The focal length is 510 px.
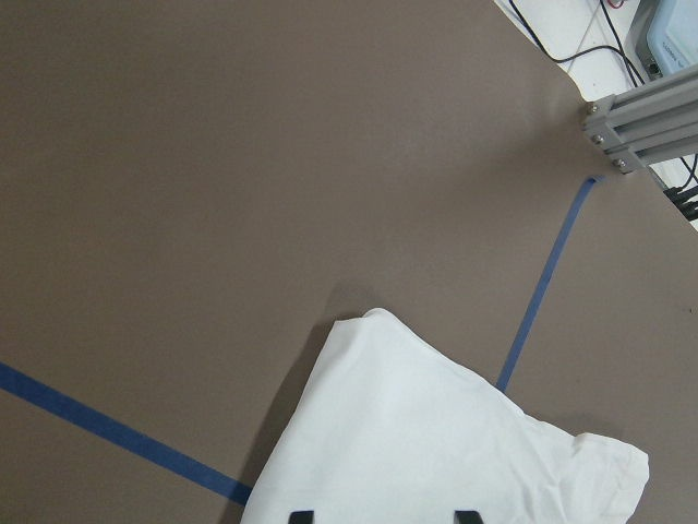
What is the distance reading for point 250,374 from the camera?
29.2 centimetres

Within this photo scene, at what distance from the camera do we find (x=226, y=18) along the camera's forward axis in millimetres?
302

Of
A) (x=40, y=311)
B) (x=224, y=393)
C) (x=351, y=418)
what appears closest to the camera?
(x=40, y=311)

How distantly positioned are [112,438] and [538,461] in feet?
0.986

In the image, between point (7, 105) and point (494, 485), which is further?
point (494, 485)

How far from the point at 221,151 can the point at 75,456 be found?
0.177 meters

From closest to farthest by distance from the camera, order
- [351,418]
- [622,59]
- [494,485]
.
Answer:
[351,418], [494,485], [622,59]

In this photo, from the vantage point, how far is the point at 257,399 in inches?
11.54

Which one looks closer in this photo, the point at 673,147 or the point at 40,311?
the point at 40,311

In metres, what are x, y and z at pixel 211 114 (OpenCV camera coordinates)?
(-0.080, -0.087, 0.293)

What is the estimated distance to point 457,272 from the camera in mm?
367

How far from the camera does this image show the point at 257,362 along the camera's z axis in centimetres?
29.5

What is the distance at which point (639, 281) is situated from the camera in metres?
0.464

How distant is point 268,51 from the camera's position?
313mm

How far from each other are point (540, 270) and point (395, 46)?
20.4 centimetres

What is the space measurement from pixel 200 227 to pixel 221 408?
102mm

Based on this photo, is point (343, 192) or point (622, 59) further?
point (622, 59)

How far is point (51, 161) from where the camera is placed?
0.254 meters

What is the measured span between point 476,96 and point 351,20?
0.368 feet

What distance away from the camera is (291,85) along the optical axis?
0.318 metres

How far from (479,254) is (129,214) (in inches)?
9.46

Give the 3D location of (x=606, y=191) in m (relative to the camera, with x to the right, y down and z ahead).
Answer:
(0.229, -0.065, 0.450)

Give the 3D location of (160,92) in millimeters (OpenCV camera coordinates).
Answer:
(-105, -96, 281)
